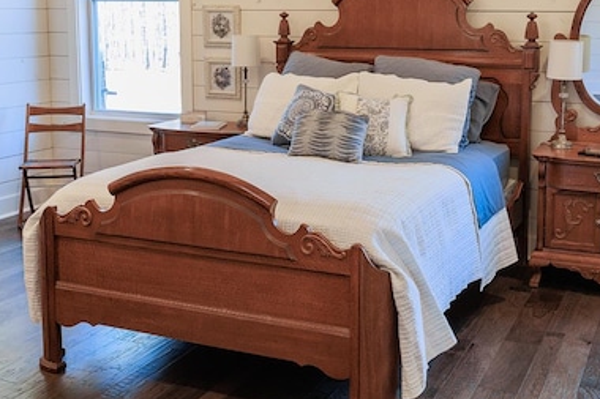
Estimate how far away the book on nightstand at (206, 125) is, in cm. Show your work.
Edges: (192, 124), (224, 126)
Real span ≈ 19.6 cm
Span in pixels = √((224 - 192)² + (126 - 124)²) = 32 px
Focal length ≈ 780 px
Distance from the camera = focal length · real span / span in pixels = 780 · 19.6 / 32 = 477.8 cm
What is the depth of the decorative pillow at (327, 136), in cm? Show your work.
Edges: (292, 130), (365, 139)
Real span ≈ 33.1 cm
Span in pixels = √((365 - 292)² + (139 - 130)²) = 74 px
Distance from the camera = focal length · real span / span in pixels = 780 · 33.1 / 74 = 348.9 cm
